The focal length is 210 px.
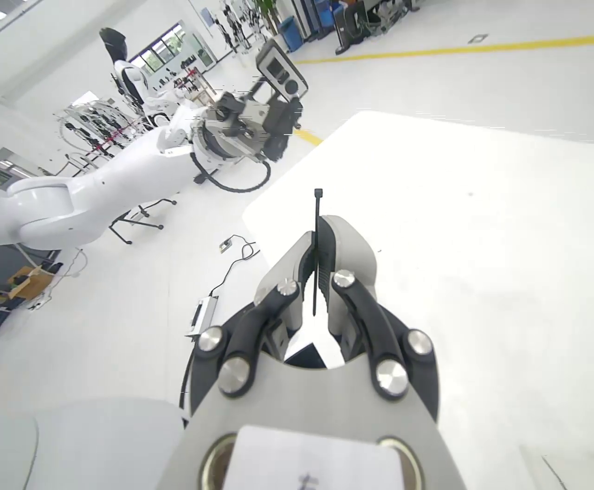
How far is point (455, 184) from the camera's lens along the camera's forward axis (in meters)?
0.431

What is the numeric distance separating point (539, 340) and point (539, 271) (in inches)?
3.76

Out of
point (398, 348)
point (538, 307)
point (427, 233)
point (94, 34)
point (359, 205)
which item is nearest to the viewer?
point (398, 348)

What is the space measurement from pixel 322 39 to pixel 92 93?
5578mm

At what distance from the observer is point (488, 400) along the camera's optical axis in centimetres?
24.9

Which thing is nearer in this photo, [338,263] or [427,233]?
[338,263]

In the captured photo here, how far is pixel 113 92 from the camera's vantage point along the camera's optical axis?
5.185 meters

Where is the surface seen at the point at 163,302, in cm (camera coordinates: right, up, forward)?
(-127.3, -61.9, 173.8)

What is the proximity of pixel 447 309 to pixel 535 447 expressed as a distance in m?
0.152

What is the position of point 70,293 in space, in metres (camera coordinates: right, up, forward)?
(-3.140, -0.821, 2.656)

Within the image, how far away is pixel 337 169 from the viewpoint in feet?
2.075

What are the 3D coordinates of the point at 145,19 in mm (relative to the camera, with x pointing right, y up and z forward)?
(-4033, 5002, 4914)

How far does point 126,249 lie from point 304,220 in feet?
10.565

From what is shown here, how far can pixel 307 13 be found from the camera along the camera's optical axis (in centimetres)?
400.5

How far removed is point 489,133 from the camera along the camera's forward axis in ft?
1.514

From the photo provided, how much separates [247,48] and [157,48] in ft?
7.100

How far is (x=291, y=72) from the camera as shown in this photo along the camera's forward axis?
0.271 metres

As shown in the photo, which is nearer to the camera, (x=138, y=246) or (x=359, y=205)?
(x=359, y=205)

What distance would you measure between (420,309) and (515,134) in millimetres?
423

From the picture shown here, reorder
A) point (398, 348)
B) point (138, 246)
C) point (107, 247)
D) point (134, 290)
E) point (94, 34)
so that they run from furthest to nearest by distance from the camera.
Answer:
point (94, 34) → point (107, 247) → point (138, 246) → point (134, 290) → point (398, 348)

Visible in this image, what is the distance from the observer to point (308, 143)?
2182 millimetres

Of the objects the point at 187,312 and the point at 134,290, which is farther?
the point at 134,290

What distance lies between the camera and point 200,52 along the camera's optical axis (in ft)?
18.114
